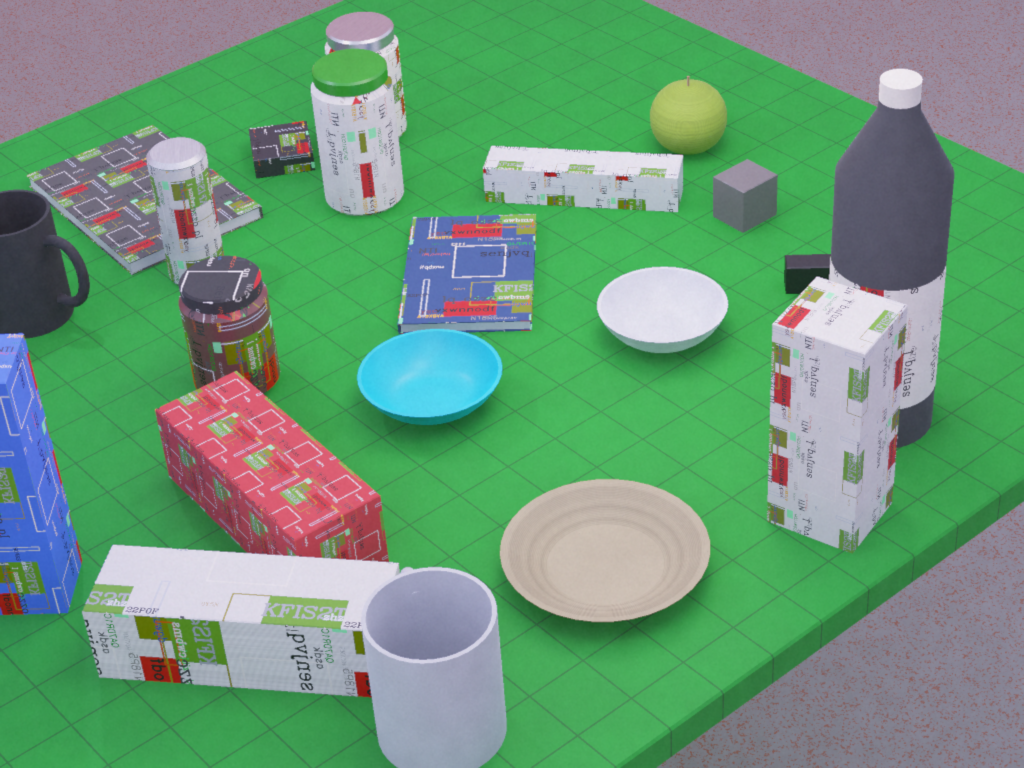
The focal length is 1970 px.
At what distance from the camera does the can @ (184, 203) appear? Approximately 1.8 meters
From the camera, how far is the spot at pixel (645, 296)? Approximately 1.7 meters
The jar @ (228, 322) — depth? Approximately 1.6 meters
Which would the camera see as farther away: the plate @ (605, 550) or the spot at pixel (463, 48)? The spot at pixel (463, 48)
How far back from the lens is the box @ (267, 476)? Approximately 1.5 meters
Can you tell how much farther the camera is from the spot at pixel (853, 646) than from the spot at pixel (261, 449)? Approximately 0.8 meters
